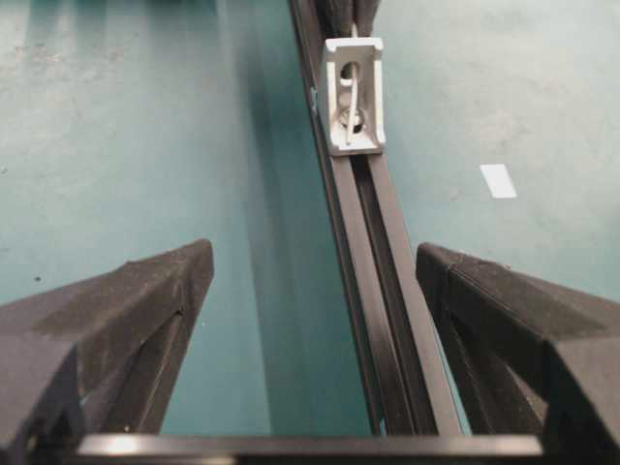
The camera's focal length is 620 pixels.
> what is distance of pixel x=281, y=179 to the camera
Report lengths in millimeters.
around 247 mm
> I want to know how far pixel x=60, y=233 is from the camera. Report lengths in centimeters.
around 22.4 cm
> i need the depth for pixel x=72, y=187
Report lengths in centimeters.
around 23.6 cm
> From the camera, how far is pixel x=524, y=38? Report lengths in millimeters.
around 318 mm
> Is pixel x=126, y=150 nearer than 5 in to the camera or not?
no
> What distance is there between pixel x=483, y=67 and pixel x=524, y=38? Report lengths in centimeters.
around 3.7 cm
